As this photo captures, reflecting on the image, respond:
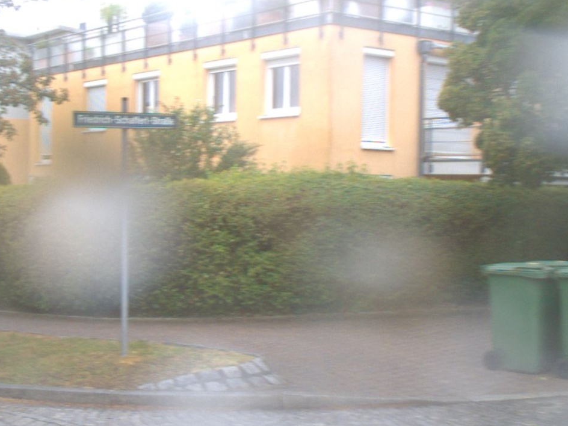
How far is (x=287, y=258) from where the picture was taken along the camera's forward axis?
15.0m

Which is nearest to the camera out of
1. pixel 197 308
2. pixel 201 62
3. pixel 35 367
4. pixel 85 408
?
pixel 85 408

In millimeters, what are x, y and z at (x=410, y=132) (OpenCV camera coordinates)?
(2935, -1795, 22973)

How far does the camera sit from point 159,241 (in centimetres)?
1600

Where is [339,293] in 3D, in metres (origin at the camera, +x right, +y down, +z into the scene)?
(0.85, 1.19, 15.22)

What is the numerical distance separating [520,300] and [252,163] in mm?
10690

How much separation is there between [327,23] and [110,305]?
26.2 ft

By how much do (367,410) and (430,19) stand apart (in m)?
16.8

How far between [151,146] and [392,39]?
6429 millimetres

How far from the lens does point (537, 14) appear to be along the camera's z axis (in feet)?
43.1

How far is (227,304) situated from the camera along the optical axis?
16.0 meters

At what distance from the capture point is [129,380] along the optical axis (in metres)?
8.65

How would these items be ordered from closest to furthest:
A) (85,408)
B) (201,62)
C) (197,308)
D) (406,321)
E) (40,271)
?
(85,408)
(406,321)
(197,308)
(40,271)
(201,62)

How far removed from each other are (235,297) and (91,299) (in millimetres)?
2988

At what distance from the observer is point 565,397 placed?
8.67 meters

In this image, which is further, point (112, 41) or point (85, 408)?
point (112, 41)

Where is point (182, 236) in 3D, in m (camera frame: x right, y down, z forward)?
(-1.66, 0.37, 15.87)

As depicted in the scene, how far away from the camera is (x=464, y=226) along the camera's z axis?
15.2 metres

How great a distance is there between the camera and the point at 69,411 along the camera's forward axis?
7.92m

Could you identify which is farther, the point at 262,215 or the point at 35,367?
the point at 262,215

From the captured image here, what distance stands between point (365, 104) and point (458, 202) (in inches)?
289

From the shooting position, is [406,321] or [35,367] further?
[406,321]

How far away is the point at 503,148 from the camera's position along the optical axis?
12546mm
